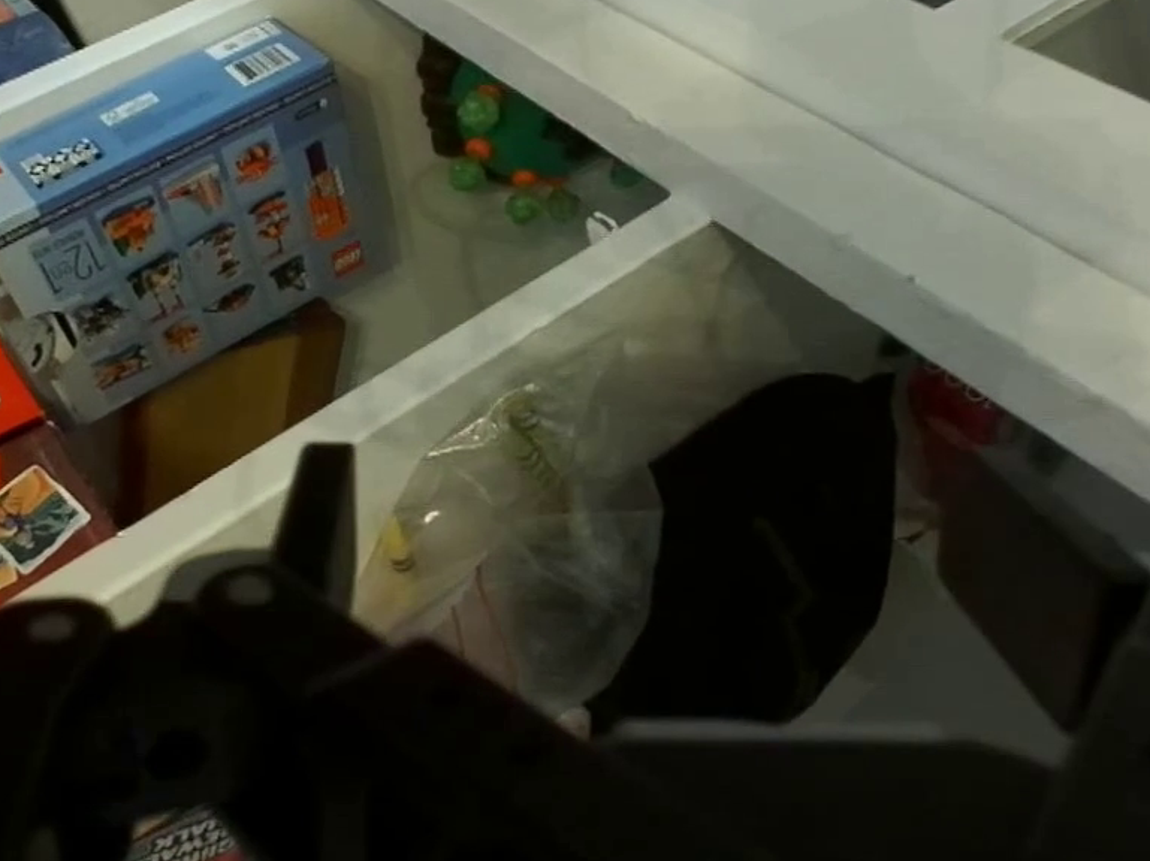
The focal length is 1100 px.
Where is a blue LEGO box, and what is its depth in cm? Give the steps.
Pixel: (169, 213)
Edge pixels: (109, 91), (239, 340)
Apparent size = √((239 - 109)² + (340 - 91)²) = 281 px
Physical size ≈ 14.9 cm
Depth = focal length · physical size / apparent size = 1100 · 14.9 / 281 = 58.3 cm
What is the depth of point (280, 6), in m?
0.575
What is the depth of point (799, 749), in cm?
9.4
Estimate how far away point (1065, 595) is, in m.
0.129
